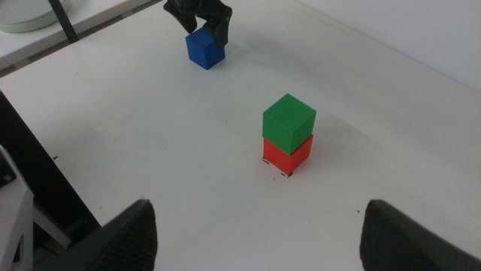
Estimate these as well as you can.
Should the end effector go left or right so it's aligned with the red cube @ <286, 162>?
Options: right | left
right
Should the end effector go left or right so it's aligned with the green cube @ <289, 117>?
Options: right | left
right
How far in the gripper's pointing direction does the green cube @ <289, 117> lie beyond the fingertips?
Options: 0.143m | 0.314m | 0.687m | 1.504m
0.314m
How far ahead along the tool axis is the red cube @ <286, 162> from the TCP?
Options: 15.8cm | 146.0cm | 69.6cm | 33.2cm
33.2cm
